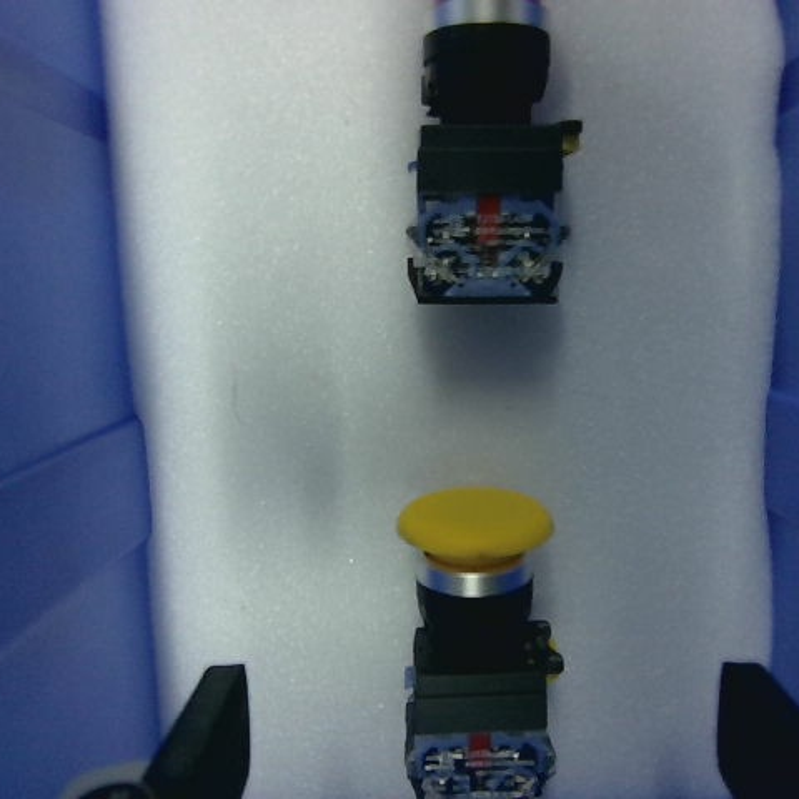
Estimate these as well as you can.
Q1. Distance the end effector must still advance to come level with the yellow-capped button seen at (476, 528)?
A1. ~0.033 meters.

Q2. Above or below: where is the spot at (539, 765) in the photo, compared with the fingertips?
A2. Below.

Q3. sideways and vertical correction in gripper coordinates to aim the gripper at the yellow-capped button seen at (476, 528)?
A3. 0.001 meters left; 0.023 meters up.

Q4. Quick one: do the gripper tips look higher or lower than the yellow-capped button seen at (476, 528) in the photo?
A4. Lower.

